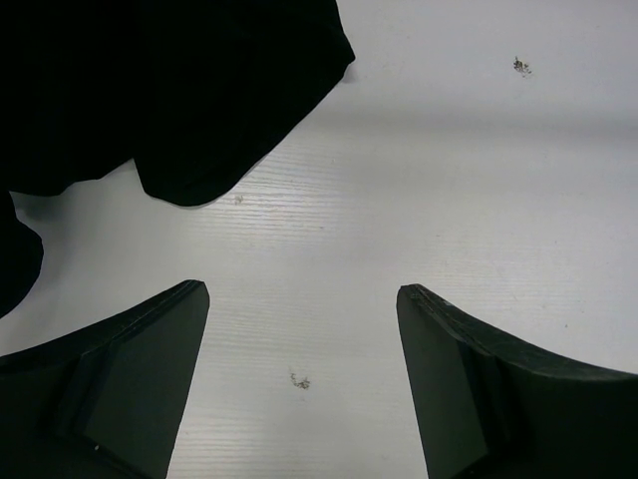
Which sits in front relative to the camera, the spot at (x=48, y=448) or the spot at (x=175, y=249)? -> The spot at (x=48, y=448).
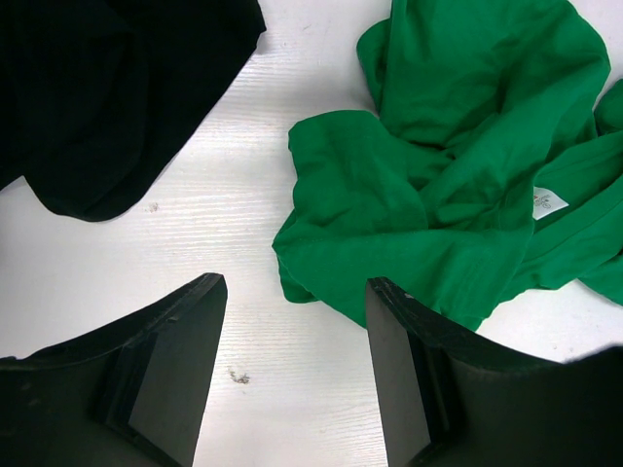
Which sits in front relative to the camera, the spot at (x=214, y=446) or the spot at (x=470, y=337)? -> The spot at (x=470, y=337).
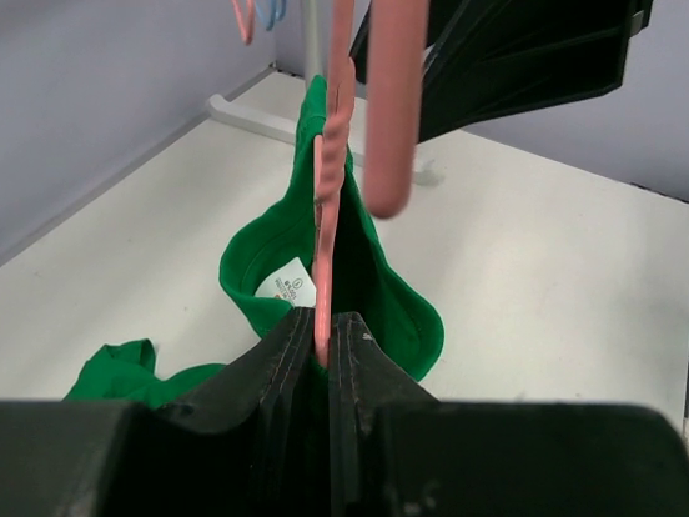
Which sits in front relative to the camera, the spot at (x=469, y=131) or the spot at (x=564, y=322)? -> The spot at (x=564, y=322).
